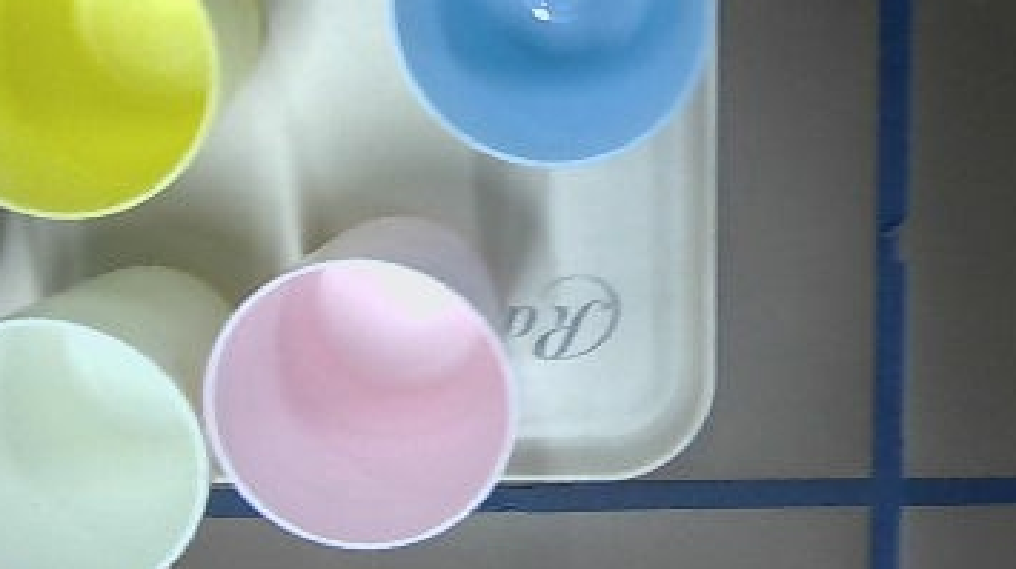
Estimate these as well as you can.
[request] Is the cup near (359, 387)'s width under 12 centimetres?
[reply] Yes
